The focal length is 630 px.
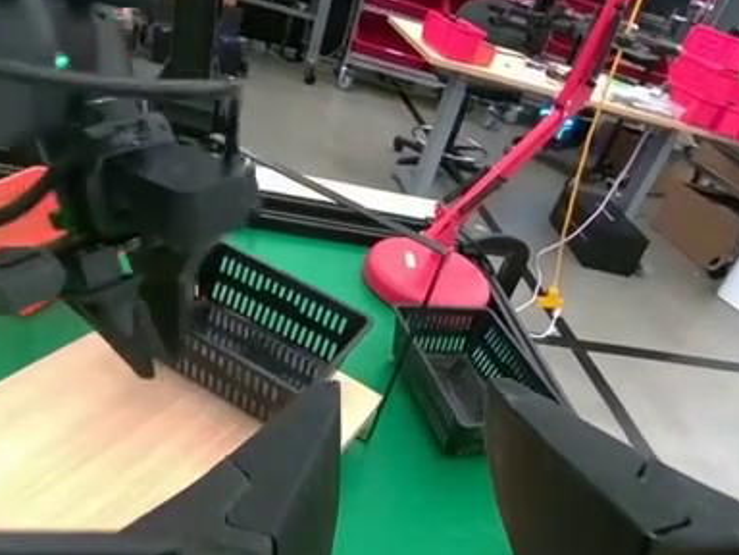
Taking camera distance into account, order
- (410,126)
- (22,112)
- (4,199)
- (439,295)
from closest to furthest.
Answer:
(22,112) → (4,199) → (439,295) → (410,126)

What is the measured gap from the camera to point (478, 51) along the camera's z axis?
8.259 ft

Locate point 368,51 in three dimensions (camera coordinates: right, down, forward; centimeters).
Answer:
(-1.0, -165.7, 461.8)

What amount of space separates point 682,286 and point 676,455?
144.7 cm

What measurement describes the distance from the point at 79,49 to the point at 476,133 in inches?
156.41

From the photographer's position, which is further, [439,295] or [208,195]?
[439,295]

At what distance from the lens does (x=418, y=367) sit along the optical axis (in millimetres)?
537

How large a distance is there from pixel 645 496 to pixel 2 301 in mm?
271

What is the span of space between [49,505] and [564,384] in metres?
2.068

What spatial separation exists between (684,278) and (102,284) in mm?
3519

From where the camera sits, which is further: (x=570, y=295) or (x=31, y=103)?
(x=570, y=295)

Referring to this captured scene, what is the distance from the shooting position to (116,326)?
0.333 metres

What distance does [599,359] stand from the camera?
2.396 meters

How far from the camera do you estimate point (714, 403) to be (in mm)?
2371

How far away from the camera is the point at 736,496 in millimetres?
1941

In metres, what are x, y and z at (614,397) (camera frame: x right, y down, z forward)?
(0.868, 0.428, 2.213)

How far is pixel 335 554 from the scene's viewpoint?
0.395 meters

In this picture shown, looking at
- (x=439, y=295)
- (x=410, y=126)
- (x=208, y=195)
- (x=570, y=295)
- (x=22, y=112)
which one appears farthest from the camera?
(x=410, y=126)

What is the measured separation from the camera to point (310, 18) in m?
4.423

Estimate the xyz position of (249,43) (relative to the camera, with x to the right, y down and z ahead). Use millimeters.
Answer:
(-881, -1705, 4565)

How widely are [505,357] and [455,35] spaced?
2.130 meters

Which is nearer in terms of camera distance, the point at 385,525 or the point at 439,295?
the point at 385,525

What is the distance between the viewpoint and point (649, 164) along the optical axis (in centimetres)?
321.3
